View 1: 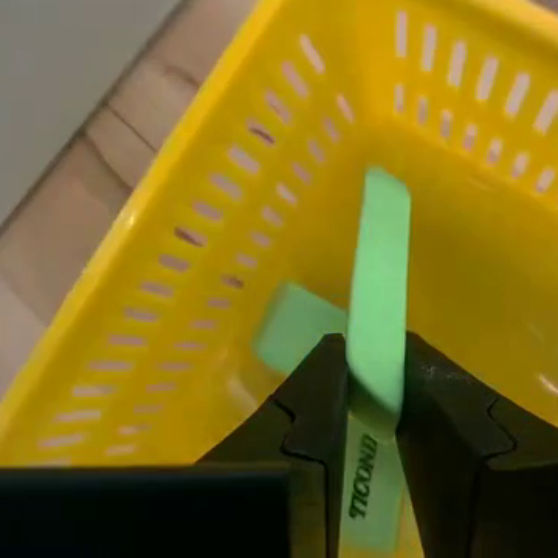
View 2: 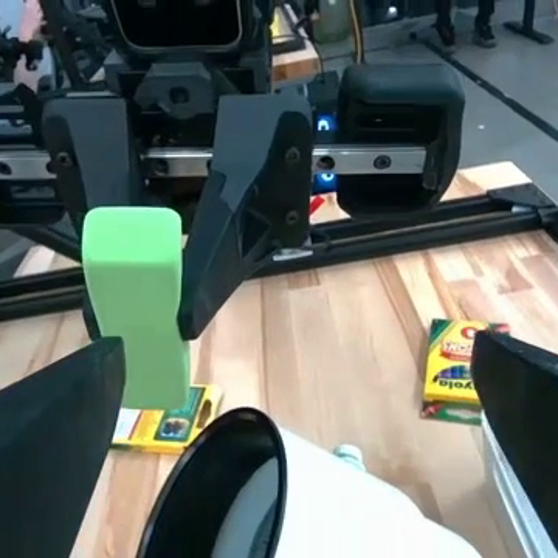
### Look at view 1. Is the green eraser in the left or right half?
right

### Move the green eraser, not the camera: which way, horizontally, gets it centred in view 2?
right

